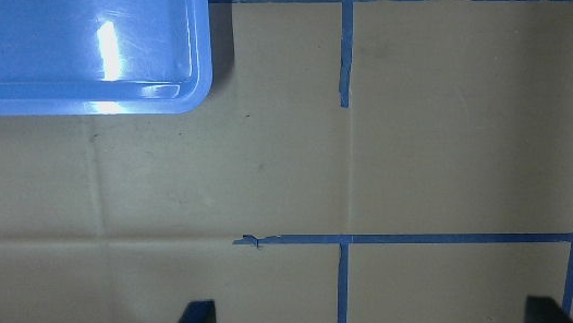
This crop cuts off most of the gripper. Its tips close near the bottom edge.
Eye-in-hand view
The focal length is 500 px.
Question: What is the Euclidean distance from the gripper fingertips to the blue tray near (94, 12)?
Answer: 40.3 centimeters

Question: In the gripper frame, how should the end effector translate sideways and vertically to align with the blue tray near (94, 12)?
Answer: left by 22.5 centimeters, then up by 13.3 centimeters

